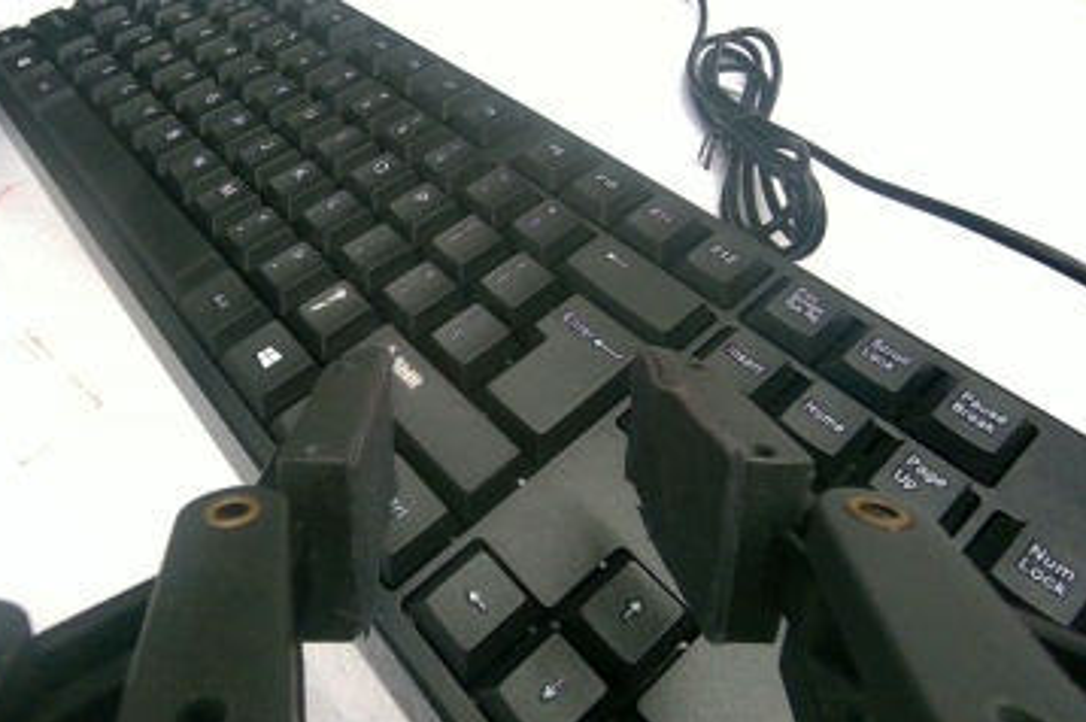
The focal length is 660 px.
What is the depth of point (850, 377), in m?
0.138
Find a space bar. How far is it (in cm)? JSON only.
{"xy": [180, 259], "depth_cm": 17.5}
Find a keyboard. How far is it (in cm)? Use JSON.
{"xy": [332, 204], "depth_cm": 18.0}
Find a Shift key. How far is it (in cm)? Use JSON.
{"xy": [453, 447], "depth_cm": 13.4}
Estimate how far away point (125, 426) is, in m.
0.166
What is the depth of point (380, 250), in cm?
16.8
